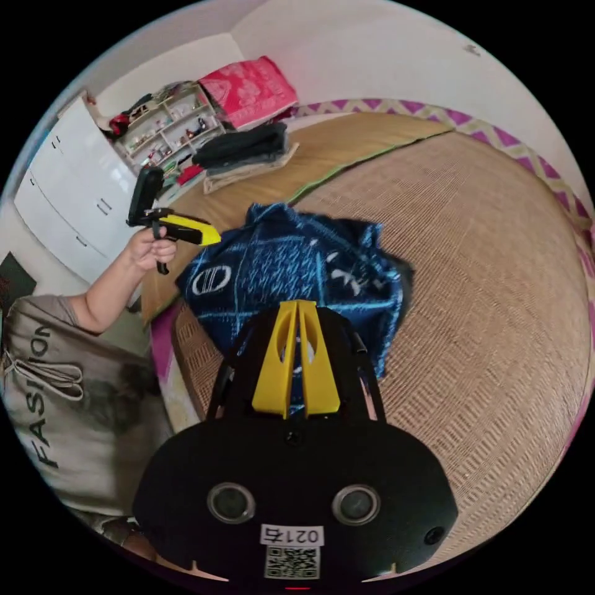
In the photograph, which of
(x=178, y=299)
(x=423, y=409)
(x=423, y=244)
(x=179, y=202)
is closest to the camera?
(x=423, y=409)

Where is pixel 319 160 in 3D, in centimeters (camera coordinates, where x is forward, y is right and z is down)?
(51.7, 6.9, -52.8)

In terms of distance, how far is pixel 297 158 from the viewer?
57.8cm

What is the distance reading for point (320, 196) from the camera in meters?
0.400

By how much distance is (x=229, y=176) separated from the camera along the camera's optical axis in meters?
0.627

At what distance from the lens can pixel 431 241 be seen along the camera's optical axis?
26.5cm

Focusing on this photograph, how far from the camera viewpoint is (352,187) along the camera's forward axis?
387 mm

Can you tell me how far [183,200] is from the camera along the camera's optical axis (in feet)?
2.755

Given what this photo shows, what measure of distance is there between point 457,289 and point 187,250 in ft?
2.250

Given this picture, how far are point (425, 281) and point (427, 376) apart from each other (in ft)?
0.480

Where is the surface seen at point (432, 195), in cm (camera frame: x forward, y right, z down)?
(31.2, 32.8, -27.0)

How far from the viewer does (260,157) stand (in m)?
0.571

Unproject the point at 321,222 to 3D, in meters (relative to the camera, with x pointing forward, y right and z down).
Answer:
(0.299, 0.037, -0.150)

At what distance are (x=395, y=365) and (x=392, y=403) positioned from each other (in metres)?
0.050

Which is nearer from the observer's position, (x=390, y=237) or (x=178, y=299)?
(x=390, y=237)

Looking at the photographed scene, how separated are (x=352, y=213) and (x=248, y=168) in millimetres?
563

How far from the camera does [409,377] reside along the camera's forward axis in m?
0.191

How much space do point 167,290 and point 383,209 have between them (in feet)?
1.949

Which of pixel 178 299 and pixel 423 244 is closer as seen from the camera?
pixel 423 244

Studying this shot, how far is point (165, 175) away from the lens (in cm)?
155.3

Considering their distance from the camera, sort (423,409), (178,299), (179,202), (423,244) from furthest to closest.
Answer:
(179,202)
(178,299)
(423,244)
(423,409)

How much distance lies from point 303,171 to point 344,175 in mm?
158

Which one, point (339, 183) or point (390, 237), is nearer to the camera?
point (390, 237)
